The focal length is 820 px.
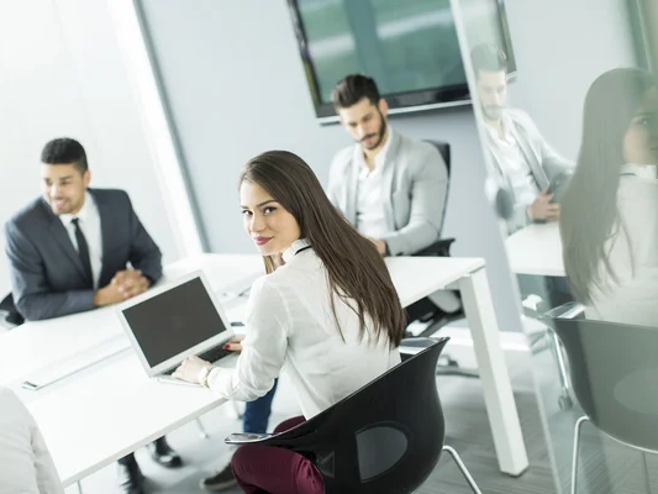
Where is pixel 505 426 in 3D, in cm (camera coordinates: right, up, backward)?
(58, -59, -269)

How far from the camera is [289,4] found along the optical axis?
4212mm

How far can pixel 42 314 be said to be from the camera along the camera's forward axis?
3150 mm

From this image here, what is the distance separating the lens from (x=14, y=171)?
4840 millimetres

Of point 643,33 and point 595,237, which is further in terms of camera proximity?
point 595,237

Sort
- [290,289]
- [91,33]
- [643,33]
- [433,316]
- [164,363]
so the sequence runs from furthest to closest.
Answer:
[91,33], [433,316], [164,363], [290,289], [643,33]

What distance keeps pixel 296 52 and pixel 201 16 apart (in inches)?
33.2

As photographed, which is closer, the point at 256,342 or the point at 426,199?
the point at 256,342

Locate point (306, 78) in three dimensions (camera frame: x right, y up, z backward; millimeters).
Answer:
(-115, 877, -4265)

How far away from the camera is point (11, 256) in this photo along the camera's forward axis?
10.8 ft

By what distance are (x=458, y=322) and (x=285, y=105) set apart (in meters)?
1.53

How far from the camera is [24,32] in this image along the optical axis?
4.89 metres

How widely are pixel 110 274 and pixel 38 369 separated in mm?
887

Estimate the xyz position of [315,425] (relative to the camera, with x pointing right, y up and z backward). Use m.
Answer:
(-0.03, -0.37, -1.69)

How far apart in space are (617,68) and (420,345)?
69.5 inches

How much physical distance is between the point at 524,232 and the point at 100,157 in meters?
4.95

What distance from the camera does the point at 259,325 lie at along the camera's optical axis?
6.21 ft

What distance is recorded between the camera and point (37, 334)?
300cm

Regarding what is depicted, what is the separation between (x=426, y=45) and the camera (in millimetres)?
3651

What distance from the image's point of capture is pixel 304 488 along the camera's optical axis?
1808 mm

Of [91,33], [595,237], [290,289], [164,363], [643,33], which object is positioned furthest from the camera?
[91,33]

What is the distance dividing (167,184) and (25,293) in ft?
7.72

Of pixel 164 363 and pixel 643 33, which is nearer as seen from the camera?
pixel 643 33
